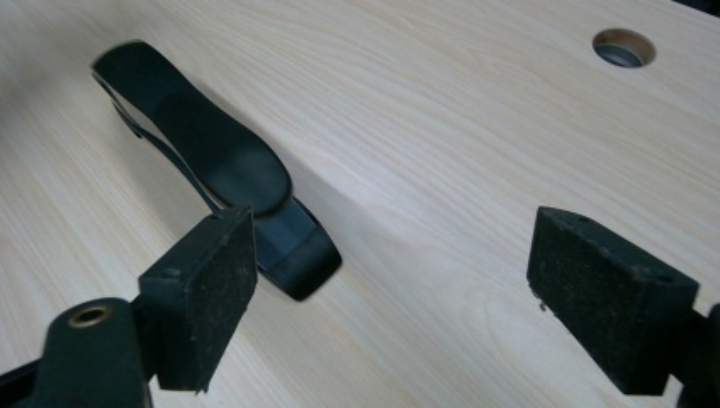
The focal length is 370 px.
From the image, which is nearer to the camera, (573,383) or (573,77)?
(573,383)

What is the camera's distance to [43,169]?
285 millimetres

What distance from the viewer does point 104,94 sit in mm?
320

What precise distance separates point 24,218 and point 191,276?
293 mm

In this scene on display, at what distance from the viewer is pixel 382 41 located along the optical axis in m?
0.330

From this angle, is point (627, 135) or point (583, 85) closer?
point (627, 135)

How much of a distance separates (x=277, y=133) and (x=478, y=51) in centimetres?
18.5

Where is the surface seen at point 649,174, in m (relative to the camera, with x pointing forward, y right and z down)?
(0.254, 0.201, -0.020)

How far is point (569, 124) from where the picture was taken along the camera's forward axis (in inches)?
10.92

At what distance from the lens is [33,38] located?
1.185 ft

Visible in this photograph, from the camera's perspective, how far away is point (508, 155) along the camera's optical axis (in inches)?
10.53

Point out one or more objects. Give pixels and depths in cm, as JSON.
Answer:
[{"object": "stapler", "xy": [211, 162], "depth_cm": 18.4}]

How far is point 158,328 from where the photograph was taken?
0.064 meters

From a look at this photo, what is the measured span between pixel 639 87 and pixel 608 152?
0.242ft

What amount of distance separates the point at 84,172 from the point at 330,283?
0.213 m

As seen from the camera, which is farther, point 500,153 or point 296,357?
point 500,153

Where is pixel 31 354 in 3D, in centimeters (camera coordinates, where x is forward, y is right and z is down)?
(22.1, -19.7, 9.1)

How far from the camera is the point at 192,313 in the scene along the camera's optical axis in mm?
65
